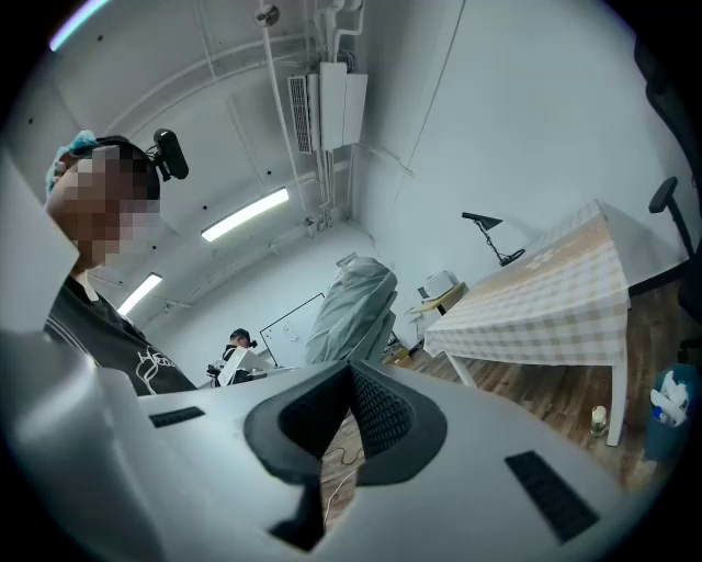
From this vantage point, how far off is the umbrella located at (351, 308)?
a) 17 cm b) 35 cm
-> a) 17 cm
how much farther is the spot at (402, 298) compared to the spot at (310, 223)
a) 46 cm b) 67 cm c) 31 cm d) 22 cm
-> a) 46 cm
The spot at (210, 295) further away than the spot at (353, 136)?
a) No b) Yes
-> b) Yes
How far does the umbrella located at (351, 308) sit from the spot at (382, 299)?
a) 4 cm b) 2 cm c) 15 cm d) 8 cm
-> a) 4 cm
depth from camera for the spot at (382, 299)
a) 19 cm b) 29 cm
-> a) 19 cm
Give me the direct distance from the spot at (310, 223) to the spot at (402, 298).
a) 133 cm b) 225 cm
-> b) 225 cm
